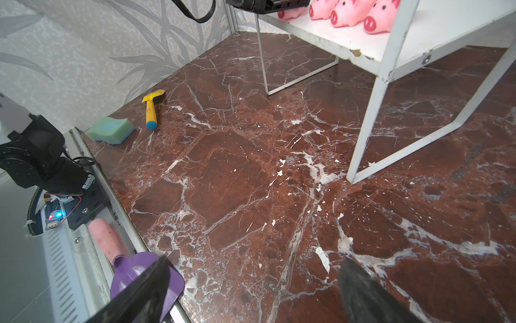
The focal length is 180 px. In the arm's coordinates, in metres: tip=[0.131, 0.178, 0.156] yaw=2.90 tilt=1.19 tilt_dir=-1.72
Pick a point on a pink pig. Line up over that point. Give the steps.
Pink pig: pixel (379, 21)
Where the gripper would land: (281, 300)
Gap right in the picture ≈ 0.135 m
Gap up in the picture ≈ 0.185 m
Picture right, in the arm's axes = (cos(yaw), sin(yaw)) = (cos(2.90), sin(2.90)) = (-0.971, 0.239)
Picture up, in the arm's axes = (-sin(yaw), cos(yaw)) = (-0.239, -0.971)
Move = gap right × picture right + gap up × picture up = 0.135 × (-0.971, 0.239) + 0.185 × (-0.239, -0.971) = (-0.175, -0.147) m
Target = tip + move = (0.131, 0.178) + (-0.175, -0.147) = (-0.044, 0.031) m
Length of the move = √((-0.175)² + (-0.147)²) = 0.229 m
Lined up already (within 0.02 m)? 0.229 ≥ 0.02, so no
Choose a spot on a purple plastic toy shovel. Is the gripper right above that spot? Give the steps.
Purple plastic toy shovel: pixel (129, 266)
Where the gripper would land: (281, 300)
Gap right in the picture ≈ -0.194 m
Gap up in the picture ≈ 0.039 m
Picture right, in the arm's axes = (cos(yaw), sin(yaw)) = (cos(2.90), sin(2.90)) = (-0.971, 0.239)
Picture up, in the arm's axes = (-sin(yaw), cos(yaw)) = (-0.239, -0.971)
Move = gap right × picture right + gap up × picture up = -0.194 × (-0.971, 0.239) + 0.039 × (-0.239, -0.971) = (0.179, -0.084) m
Target = tip + move = (0.131, 0.178) + (0.179, -0.084) = (0.310, 0.094) m
Length of the move = √(0.179² + (-0.084)²) = 0.198 m
Lined up (within 0.02 m)? 0.198 ≥ 0.02, so no
